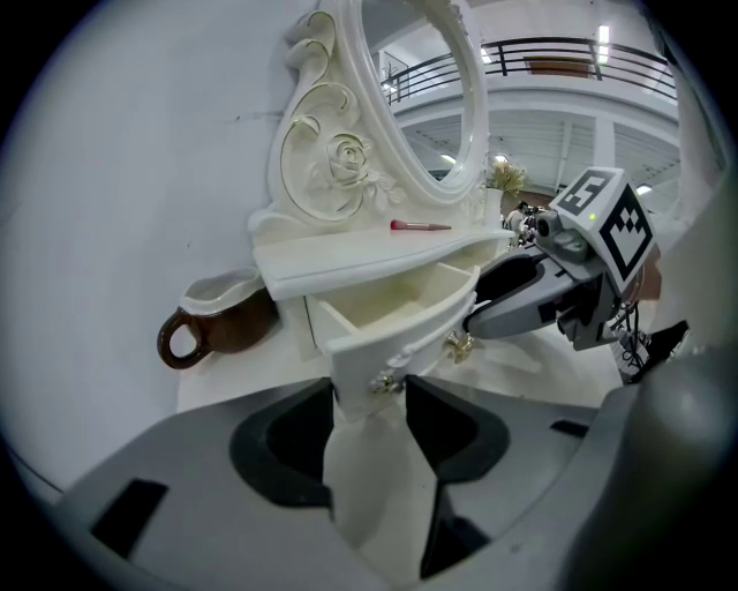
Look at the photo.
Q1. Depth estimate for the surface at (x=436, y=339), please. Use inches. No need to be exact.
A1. 4 inches

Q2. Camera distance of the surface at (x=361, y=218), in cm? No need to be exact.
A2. 25 centimeters

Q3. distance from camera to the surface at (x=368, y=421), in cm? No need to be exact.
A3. 11 centimeters

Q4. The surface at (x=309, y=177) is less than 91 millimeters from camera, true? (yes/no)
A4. no

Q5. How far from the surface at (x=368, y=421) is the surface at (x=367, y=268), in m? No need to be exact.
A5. 0.11 meters

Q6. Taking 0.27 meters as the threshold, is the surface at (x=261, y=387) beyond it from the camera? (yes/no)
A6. no

